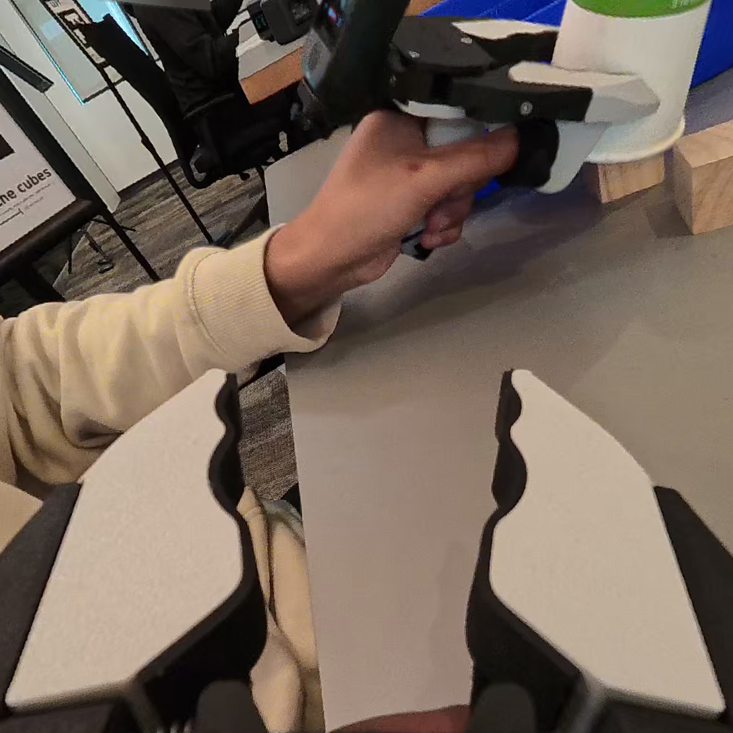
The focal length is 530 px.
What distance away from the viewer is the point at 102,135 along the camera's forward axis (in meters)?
4.424

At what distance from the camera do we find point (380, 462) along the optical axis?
26.4 centimetres

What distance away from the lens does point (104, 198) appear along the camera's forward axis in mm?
4482

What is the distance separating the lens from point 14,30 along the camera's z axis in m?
4.251

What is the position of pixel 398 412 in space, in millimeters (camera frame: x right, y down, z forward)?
(17, 27, 286)

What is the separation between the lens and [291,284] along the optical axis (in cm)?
32.5

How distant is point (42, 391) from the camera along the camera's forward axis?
37.7 cm

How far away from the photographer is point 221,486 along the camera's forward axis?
9.1cm

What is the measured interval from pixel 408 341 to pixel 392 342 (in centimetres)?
1.1

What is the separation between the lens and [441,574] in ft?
0.672

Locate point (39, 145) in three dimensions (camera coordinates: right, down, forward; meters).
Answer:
(-0.359, -0.235, 0.612)

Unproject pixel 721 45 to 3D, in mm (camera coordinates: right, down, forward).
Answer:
(258, -229, 409)

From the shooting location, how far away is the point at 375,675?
0.606 feet
